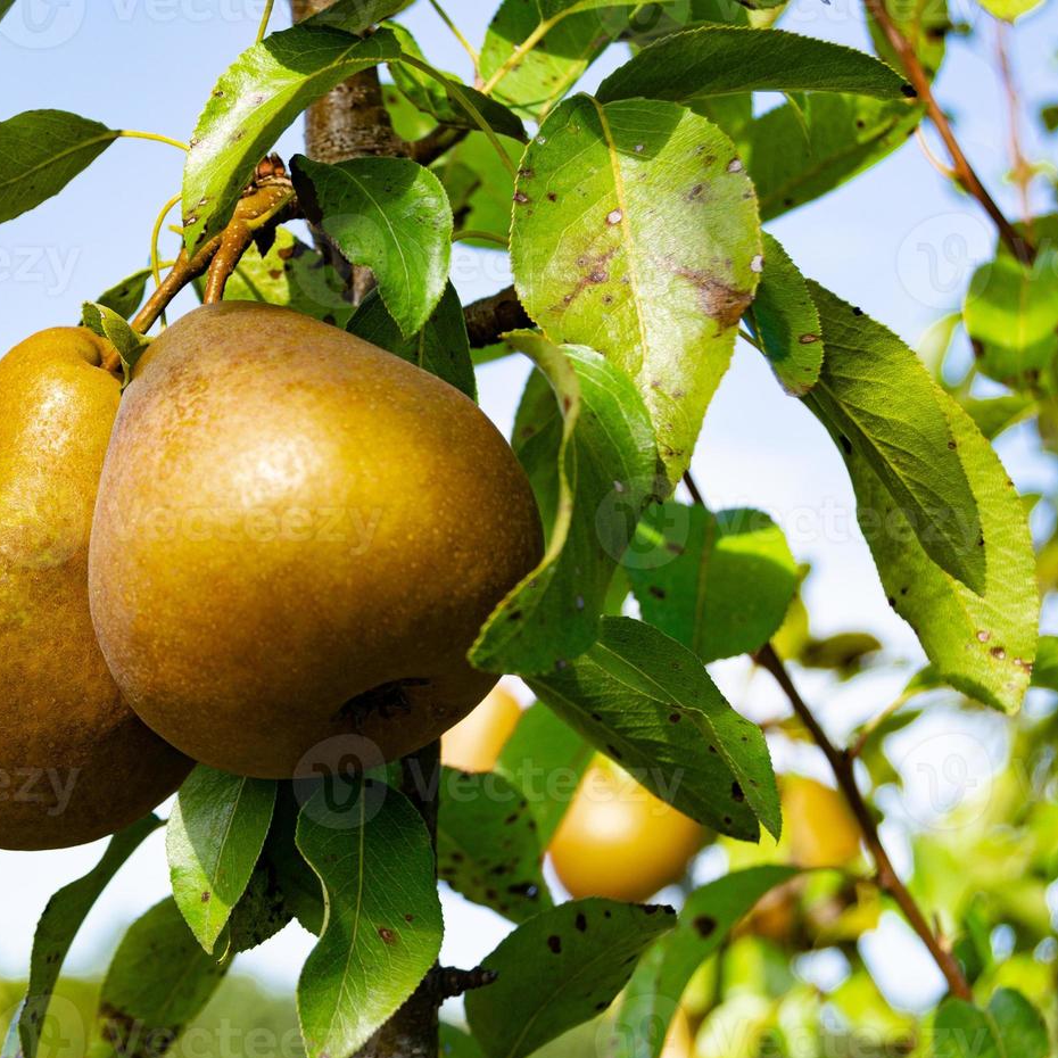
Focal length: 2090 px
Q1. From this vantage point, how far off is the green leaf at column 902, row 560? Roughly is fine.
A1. 418 millimetres

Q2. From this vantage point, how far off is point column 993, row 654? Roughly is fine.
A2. 411 millimetres

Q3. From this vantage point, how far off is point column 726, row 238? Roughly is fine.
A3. 353 millimetres

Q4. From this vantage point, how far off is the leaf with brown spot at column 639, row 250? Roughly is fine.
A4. 356 millimetres

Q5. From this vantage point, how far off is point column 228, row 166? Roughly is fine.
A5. 355 millimetres

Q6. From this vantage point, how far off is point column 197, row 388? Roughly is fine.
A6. 352 millimetres

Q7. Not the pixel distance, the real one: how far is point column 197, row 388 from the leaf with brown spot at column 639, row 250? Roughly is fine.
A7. 79 millimetres

